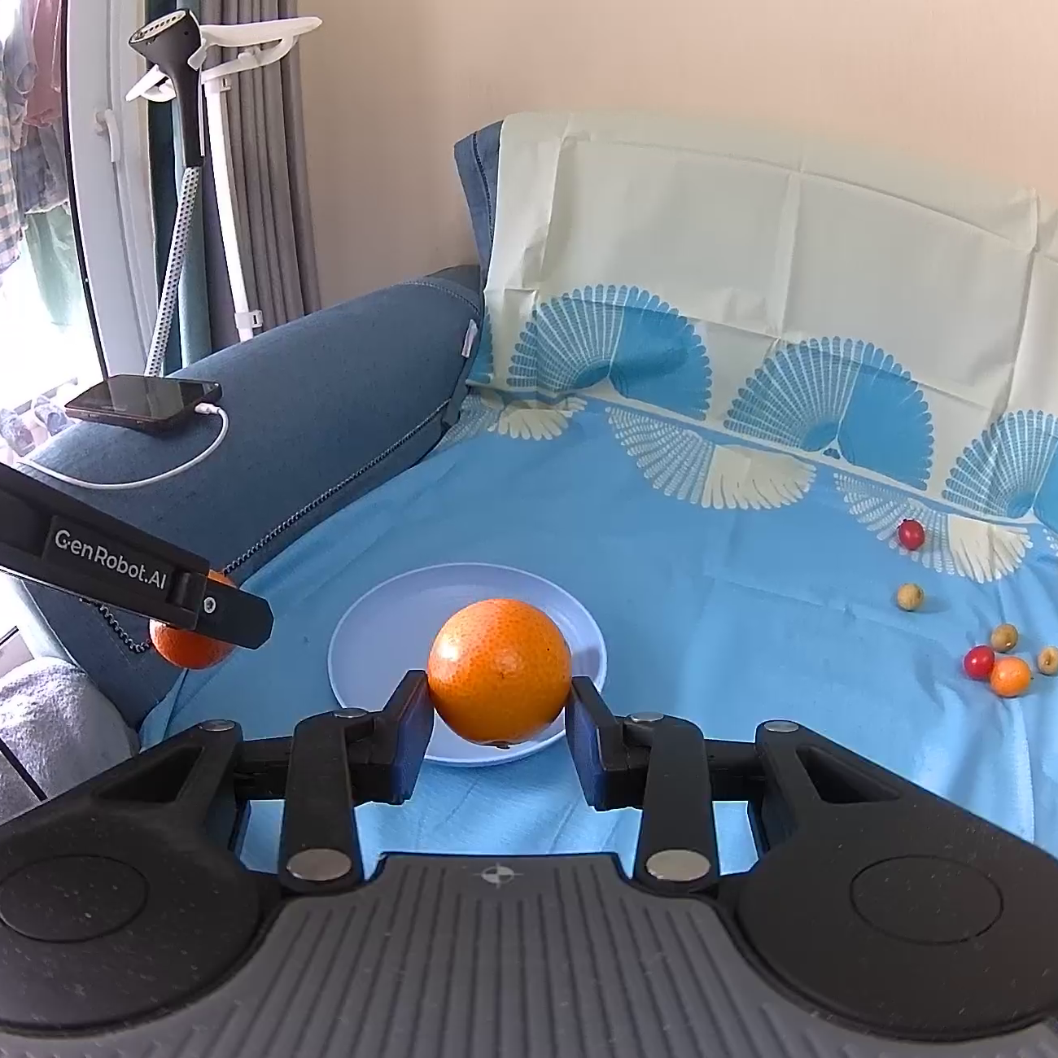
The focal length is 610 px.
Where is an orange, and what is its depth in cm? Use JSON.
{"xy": [500, 659], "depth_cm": 12.6}
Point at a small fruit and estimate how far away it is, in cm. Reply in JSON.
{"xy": [1011, 674], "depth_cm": 37.0}
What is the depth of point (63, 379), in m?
1.910
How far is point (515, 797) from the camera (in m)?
0.350
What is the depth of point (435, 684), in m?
0.129
